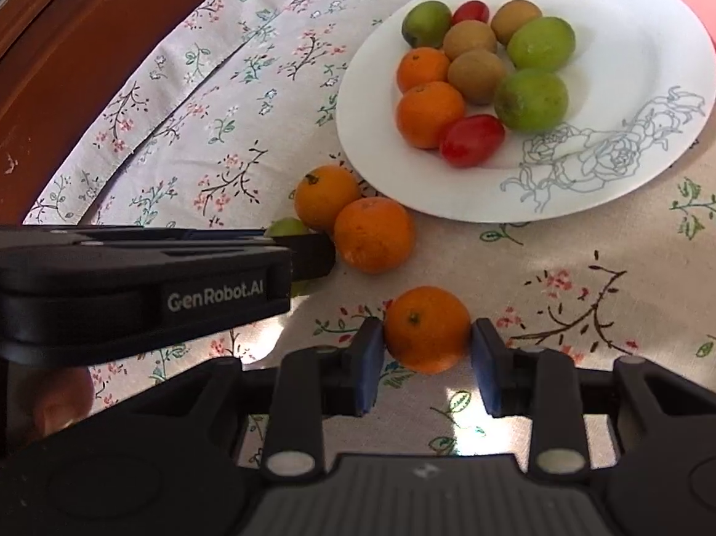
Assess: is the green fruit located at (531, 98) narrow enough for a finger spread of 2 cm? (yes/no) No.
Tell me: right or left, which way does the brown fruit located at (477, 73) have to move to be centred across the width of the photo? Left.
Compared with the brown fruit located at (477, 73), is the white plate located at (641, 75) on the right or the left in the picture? Right.
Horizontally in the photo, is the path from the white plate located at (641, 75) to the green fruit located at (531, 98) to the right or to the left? Left.
